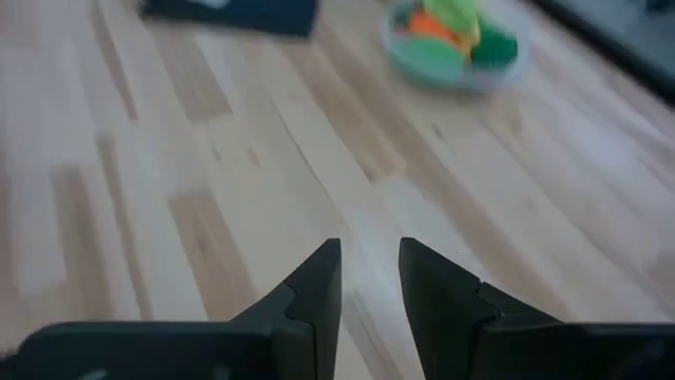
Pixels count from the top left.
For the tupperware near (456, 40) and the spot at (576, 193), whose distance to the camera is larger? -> tupperware near (456, 40)
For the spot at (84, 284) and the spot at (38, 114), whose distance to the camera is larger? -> spot at (38, 114)
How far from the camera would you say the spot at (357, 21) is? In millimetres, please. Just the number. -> 473
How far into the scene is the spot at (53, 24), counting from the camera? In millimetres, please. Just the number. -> 424
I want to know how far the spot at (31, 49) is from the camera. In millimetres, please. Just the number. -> 399
